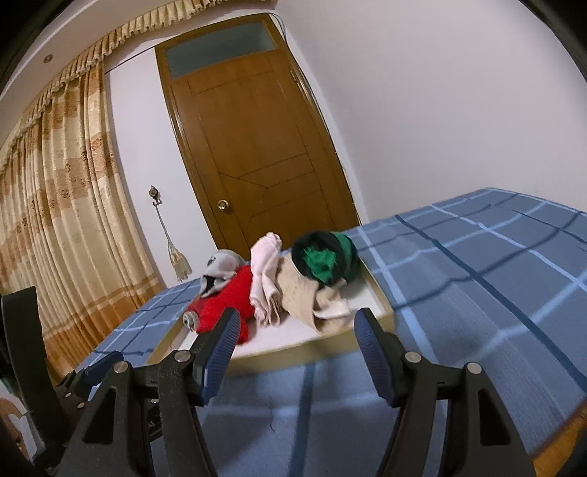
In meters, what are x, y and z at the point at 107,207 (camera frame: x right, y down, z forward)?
(-1.098, -0.266, 0.953)

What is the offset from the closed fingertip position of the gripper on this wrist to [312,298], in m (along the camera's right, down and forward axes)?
(0.016, 0.012, 0.112)

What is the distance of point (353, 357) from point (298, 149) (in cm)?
132.7

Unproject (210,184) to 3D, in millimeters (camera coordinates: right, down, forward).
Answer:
(-507, -406, 1226)

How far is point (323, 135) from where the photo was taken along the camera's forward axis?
1302 mm

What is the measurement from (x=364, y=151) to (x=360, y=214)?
1.467 ft

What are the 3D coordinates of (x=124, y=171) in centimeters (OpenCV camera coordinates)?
(-109.8, -52.0, 106.9)

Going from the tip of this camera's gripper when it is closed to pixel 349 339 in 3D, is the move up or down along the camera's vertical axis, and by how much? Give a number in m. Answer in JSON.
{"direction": "down", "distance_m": 0.042}

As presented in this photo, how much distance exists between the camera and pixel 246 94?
3.742ft

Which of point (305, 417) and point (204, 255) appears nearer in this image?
point (305, 417)

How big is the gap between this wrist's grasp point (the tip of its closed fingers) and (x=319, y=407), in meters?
0.089

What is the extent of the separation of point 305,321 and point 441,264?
200 millimetres

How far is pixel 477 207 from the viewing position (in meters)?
0.384

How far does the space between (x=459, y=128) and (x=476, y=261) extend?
551 mm

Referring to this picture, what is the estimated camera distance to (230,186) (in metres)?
1.256

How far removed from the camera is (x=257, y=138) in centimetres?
122.6

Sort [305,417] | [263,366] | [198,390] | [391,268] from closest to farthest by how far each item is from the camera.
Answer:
1. [198,390]
2. [305,417]
3. [263,366]
4. [391,268]

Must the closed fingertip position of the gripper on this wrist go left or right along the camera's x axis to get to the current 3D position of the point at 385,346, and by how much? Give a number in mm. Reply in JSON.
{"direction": "right", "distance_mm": 34}

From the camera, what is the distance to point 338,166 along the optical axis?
1365 mm

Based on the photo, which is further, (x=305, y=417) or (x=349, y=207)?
(x=349, y=207)

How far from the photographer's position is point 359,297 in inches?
10.62

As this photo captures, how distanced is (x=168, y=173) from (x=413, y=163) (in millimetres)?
1313

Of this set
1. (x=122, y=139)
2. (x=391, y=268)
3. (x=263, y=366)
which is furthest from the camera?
(x=122, y=139)

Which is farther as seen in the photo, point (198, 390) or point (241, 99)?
point (241, 99)

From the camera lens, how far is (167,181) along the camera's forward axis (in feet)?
3.802

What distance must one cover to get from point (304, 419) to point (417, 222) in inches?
17.65

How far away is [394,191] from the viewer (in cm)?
102.8
